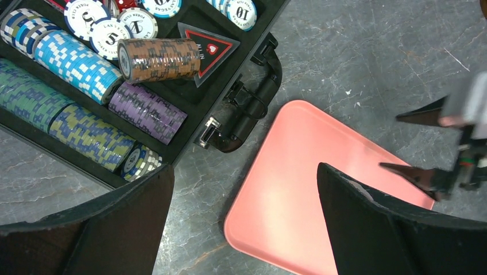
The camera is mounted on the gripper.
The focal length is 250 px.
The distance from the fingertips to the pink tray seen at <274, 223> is 224 mm.
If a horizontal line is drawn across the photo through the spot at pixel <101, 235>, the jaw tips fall above it.
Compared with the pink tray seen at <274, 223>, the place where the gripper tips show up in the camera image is higher.
